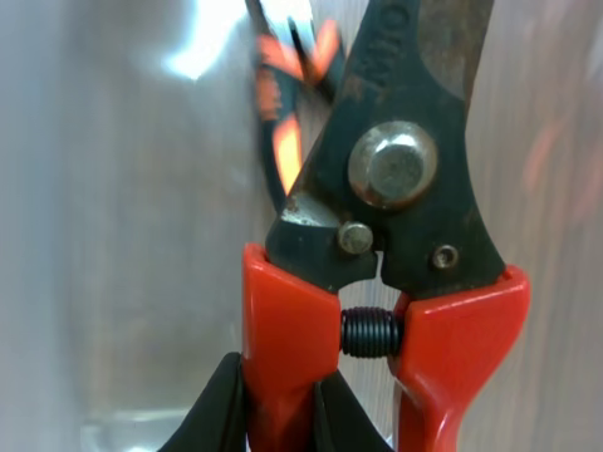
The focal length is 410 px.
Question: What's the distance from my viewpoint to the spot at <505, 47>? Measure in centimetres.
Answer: 18.8 centimetres

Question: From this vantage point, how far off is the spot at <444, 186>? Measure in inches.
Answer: 3.0 inches

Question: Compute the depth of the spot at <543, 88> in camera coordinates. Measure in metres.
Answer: 0.195 metres

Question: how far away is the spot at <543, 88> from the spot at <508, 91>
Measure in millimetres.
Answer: 19 millimetres

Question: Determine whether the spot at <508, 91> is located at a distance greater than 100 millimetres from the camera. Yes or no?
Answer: yes

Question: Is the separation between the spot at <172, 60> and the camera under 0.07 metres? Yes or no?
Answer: no

